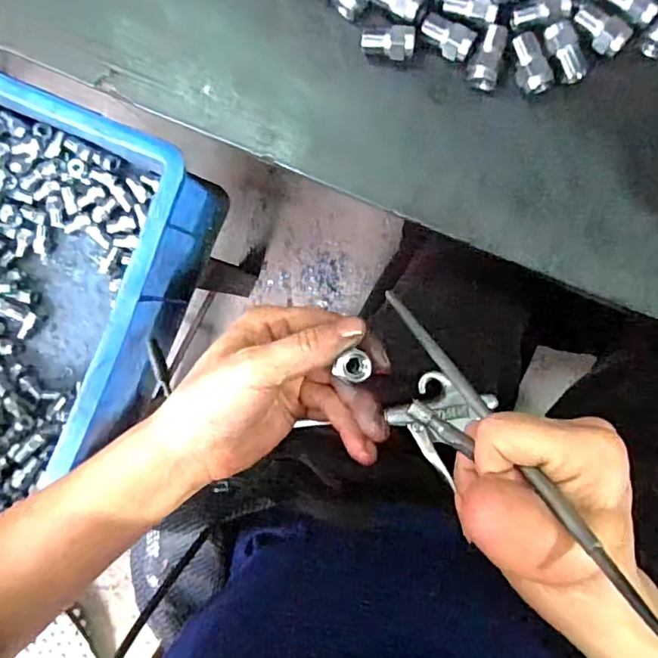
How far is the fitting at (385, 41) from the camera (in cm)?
30.6
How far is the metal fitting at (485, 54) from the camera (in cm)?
30.1
